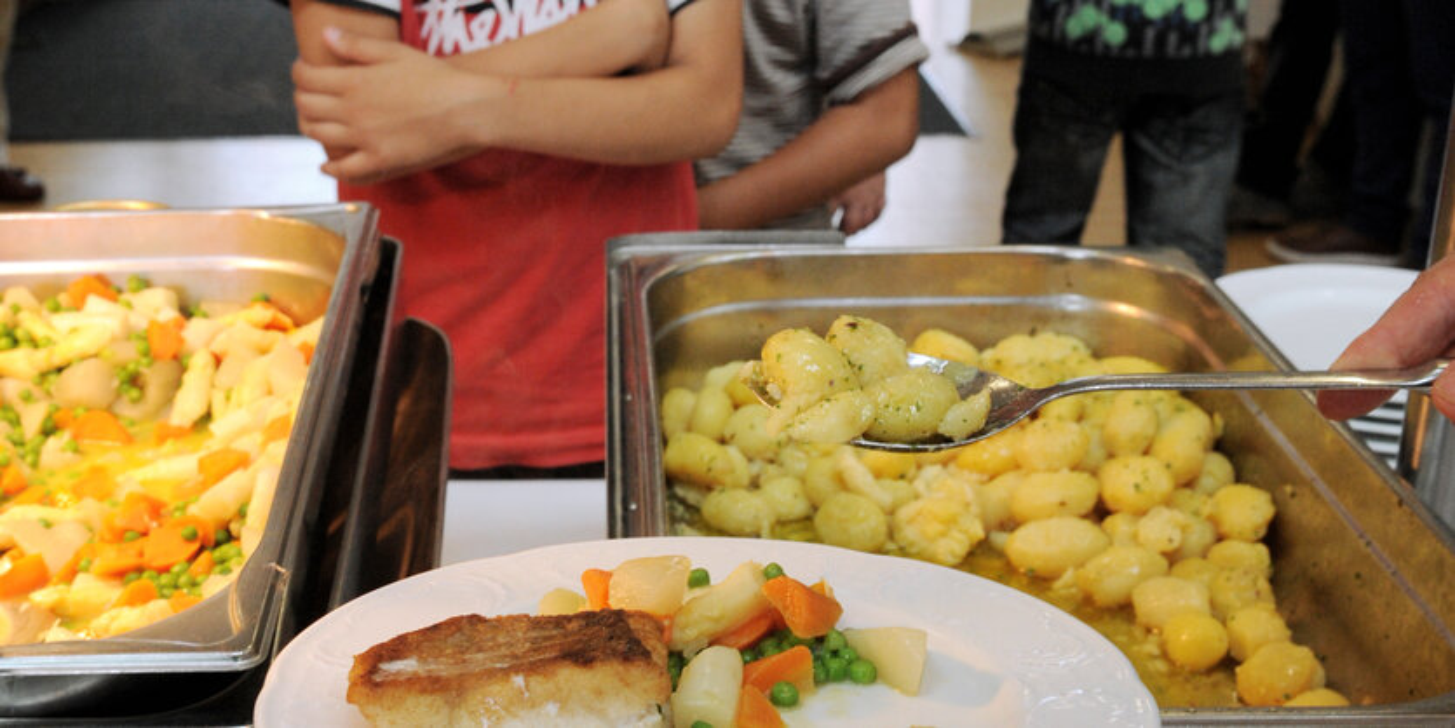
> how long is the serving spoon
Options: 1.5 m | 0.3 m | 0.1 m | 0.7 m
0.3 m
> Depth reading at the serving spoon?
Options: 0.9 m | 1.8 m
0.9 m
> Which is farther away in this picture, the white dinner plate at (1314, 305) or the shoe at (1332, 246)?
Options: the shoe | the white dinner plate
the shoe
